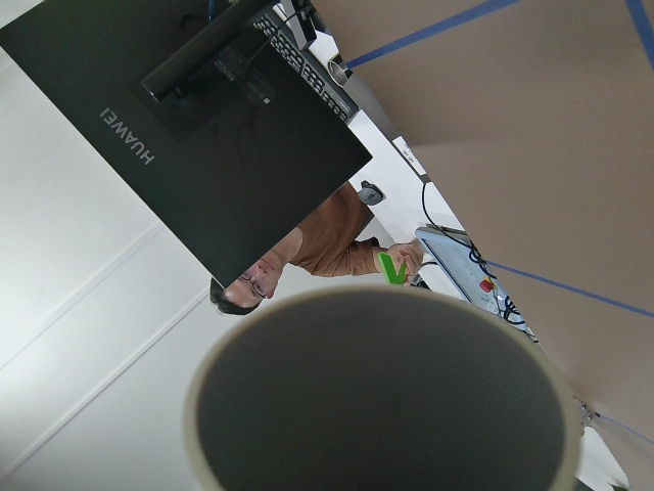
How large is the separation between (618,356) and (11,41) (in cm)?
102.7

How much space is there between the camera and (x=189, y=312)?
253.6cm

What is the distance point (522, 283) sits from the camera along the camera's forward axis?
0.763 metres

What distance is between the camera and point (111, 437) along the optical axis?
250.3 cm

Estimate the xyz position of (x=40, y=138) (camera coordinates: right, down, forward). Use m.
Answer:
(-1.339, -0.490, 2.193)

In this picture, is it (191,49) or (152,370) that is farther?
(152,370)

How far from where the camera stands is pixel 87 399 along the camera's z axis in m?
2.440

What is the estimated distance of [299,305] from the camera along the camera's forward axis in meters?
0.165

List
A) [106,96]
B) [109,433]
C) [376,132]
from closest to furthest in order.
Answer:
[106,96], [376,132], [109,433]

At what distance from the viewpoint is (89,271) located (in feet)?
7.742

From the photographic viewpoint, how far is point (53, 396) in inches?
94.09

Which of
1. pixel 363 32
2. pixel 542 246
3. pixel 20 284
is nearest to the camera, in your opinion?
pixel 363 32

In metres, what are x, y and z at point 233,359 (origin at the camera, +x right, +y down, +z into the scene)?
(-0.030, 0.037, 0.151)

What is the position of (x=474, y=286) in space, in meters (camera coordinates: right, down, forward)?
(0.363, 0.106, 1.174)

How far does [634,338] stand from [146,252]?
2.254 metres

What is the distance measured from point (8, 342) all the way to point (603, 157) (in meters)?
2.646

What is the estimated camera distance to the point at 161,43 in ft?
2.441

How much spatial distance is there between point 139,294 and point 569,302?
221.6 centimetres

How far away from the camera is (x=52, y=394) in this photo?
2387mm

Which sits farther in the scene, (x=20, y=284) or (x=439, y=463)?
(x=20, y=284)

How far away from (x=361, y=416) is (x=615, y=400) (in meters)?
0.828

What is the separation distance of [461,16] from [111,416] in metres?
2.656

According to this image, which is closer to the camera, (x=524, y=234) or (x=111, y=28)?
(x=524, y=234)
